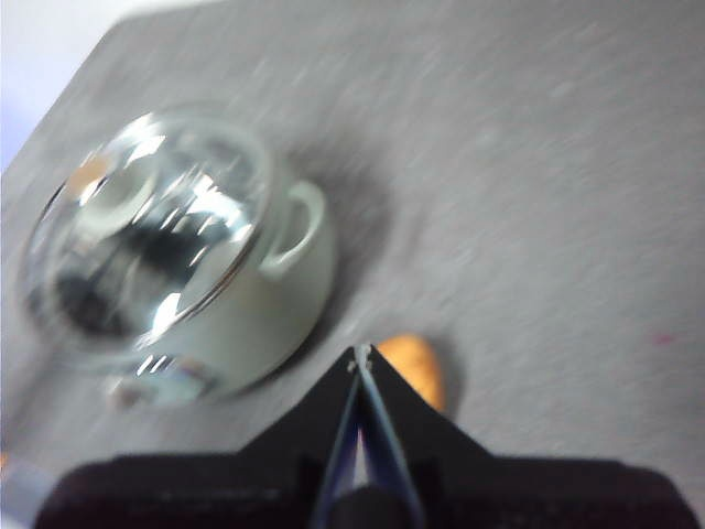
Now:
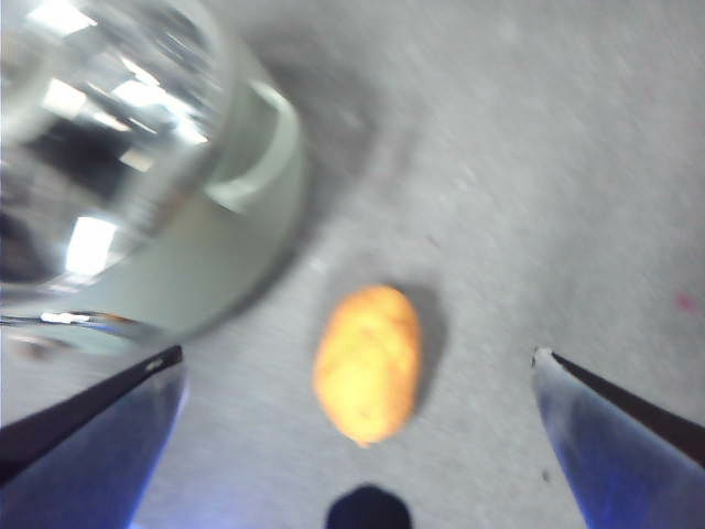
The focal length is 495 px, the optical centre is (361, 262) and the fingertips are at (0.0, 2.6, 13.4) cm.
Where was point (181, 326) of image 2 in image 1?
[242, 378]
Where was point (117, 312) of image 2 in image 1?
[194, 356]
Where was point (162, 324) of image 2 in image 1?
[228, 371]
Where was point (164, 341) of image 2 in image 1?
[221, 395]
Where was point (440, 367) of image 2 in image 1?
[460, 406]
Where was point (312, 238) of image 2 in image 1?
[342, 307]
